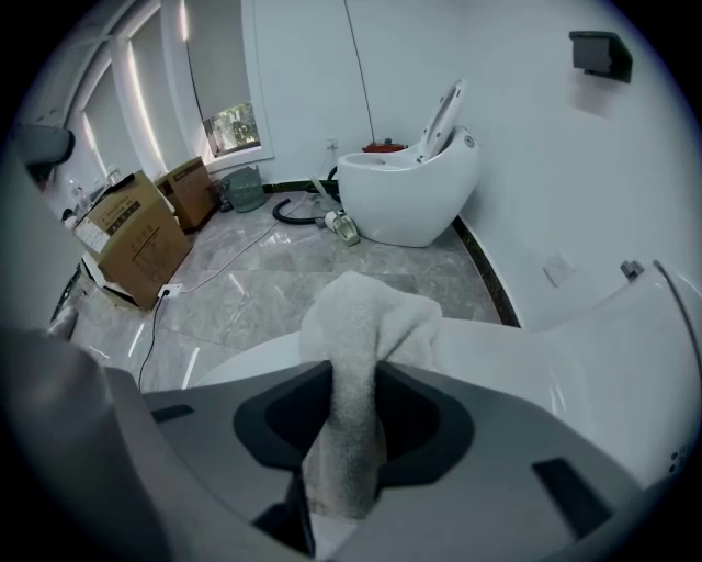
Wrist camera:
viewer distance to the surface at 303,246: 89.5cm
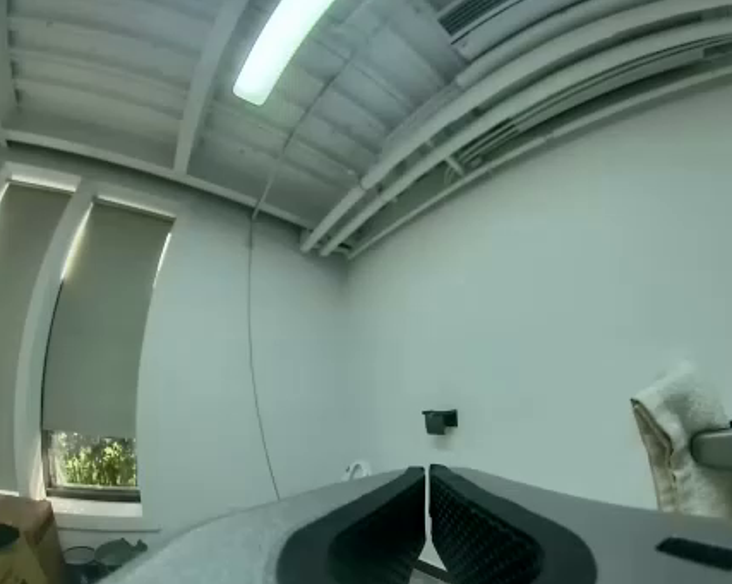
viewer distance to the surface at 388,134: 169.2cm
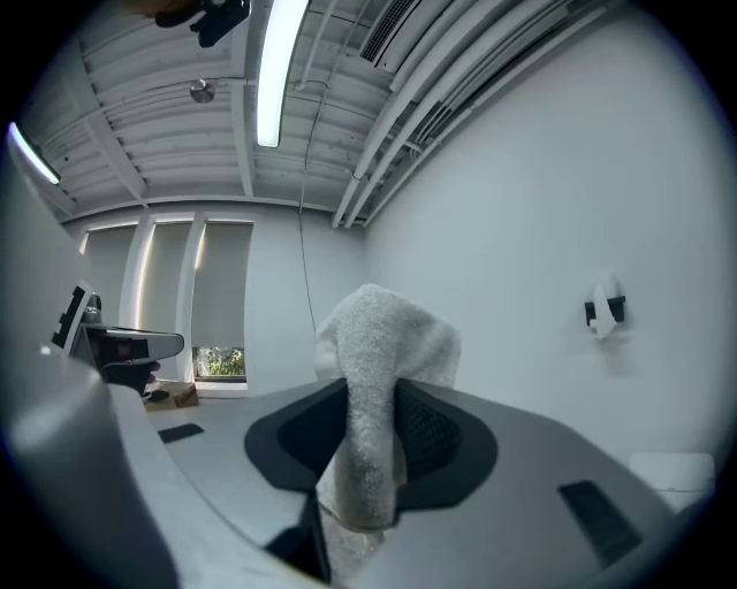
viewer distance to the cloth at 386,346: 10.4cm
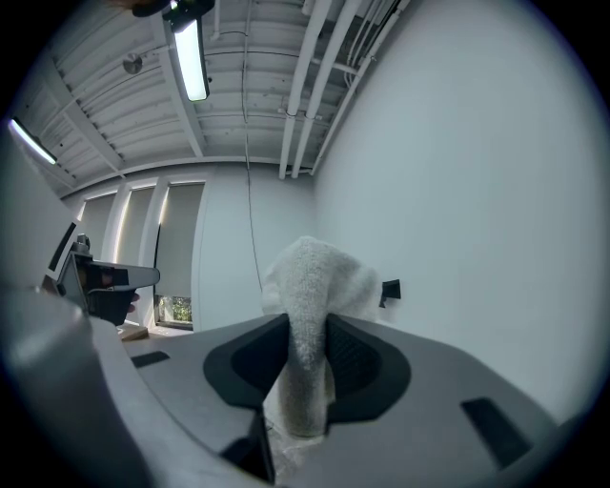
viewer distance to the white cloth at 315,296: 10.3cm
